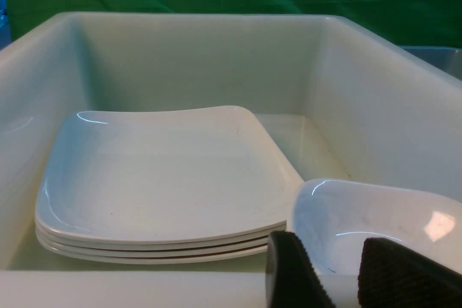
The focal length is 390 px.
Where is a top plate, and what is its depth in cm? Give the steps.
Position in the image: (168, 176)
Edges: (42, 180), (295, 171)
Apparent size = sqrt((295 - 42)^2 + (180 - 171)^2) = 253 px
Actual size: about 23.3 cm
Distance from the camera = focal length * actual size / apparent size = 390 * 23.3 / 253 = 35.9 cm
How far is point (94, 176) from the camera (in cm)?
37.7
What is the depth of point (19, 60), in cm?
36.7
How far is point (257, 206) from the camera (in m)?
0.34
